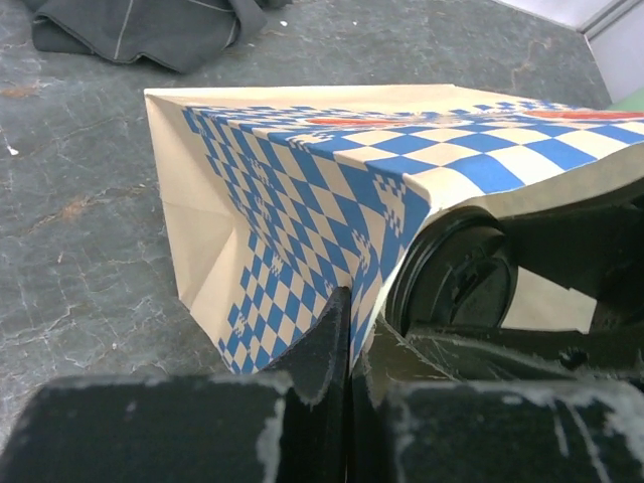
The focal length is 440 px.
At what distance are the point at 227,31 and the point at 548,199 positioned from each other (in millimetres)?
301

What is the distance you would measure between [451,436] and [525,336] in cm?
14.9

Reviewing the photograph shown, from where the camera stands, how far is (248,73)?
1.418 ft

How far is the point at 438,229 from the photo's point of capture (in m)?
0.20

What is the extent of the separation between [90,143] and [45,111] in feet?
0.12

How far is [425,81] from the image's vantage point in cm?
54.2

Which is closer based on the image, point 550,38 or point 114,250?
point 114,250

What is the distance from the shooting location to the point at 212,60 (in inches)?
16.56

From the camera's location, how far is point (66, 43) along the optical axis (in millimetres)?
356

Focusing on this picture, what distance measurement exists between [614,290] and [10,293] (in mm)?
364

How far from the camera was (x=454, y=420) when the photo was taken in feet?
0.10

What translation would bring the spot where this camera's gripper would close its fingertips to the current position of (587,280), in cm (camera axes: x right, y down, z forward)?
(13.3, 0.2, 7.5)

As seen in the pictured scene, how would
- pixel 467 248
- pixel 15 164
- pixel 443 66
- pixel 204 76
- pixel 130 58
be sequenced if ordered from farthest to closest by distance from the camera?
pixel 443 66
pixel 204 76
pixel 130 58
pixel 15 164
pixel 467 248

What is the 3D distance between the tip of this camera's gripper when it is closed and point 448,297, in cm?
6.7

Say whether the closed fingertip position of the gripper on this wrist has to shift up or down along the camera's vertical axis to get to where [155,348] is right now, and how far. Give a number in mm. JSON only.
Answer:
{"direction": "down", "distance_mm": 58}

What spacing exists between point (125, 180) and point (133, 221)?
0.04 metres

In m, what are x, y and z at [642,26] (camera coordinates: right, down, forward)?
(0.582, -0.391, 0.739)

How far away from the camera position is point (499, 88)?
607 millimetres

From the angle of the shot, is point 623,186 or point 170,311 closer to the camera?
point 623,186

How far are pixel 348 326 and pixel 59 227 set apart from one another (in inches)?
11.38

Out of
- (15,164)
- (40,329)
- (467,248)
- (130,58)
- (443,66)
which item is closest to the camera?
(467,248)

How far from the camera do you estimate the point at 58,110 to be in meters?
0.35

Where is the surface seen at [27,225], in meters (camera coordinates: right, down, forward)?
(-0.202, -0.011, 0.314)

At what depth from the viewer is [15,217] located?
31.3cm

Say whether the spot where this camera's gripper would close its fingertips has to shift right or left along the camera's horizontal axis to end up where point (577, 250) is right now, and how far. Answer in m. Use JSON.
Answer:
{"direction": "right", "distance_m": 0.123}

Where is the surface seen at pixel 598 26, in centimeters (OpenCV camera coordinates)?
(53.4, -41.6, 79.3)

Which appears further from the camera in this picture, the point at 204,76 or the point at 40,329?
the point at 204,76
